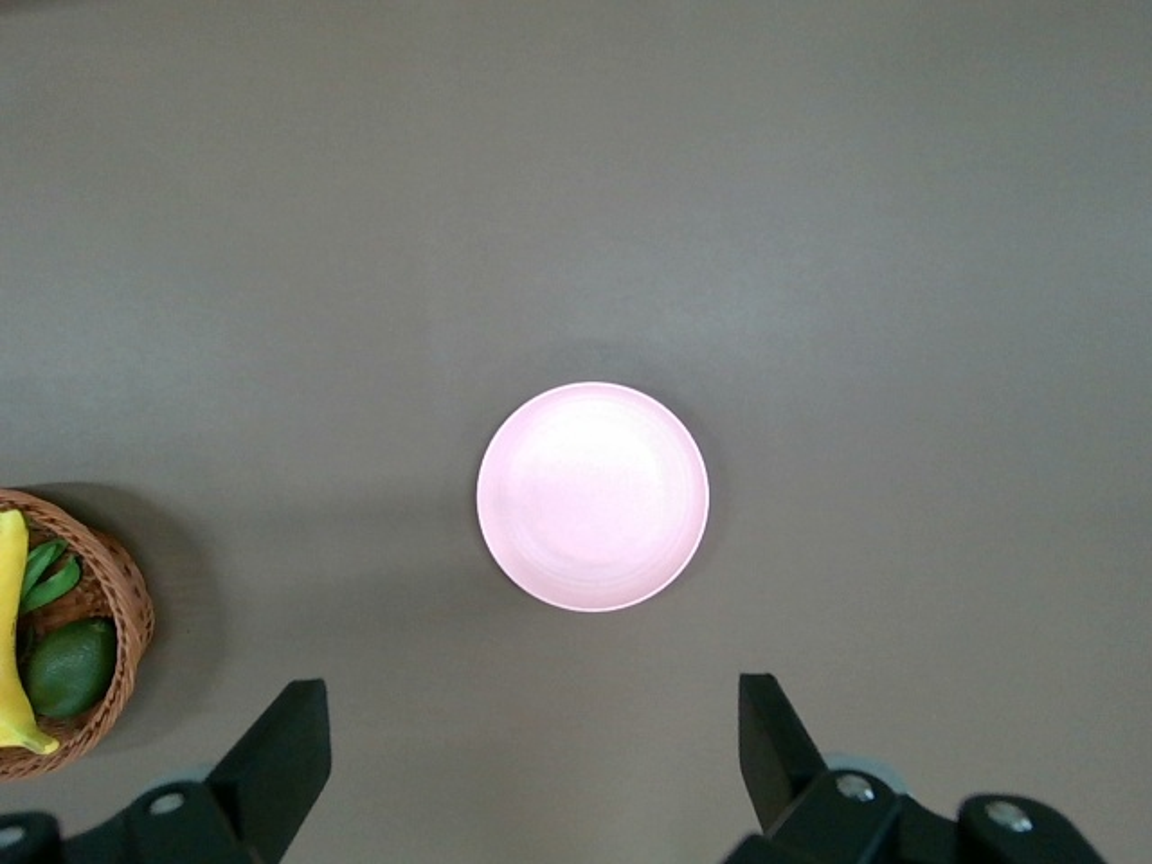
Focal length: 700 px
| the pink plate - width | 19.7 cm. |
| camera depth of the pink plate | 60.7 cm. |
